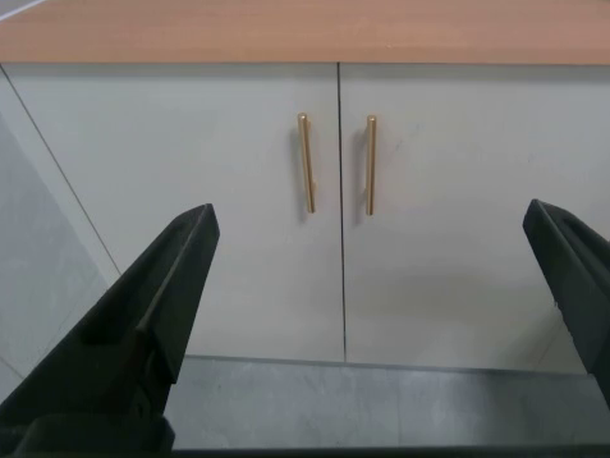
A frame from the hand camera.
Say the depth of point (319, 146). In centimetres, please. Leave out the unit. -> 52.0
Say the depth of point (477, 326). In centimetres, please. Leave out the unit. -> 74.6
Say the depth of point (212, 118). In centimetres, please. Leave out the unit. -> 51.0
